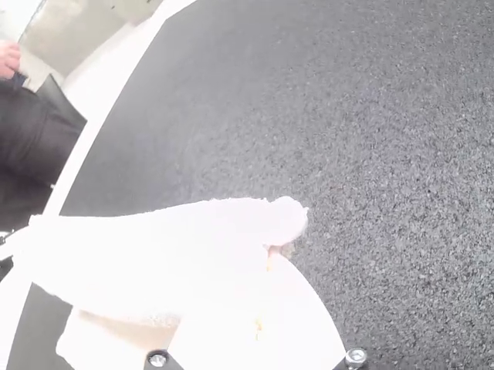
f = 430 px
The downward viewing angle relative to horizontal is 35 degrees.
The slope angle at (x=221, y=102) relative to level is 0 degrees.
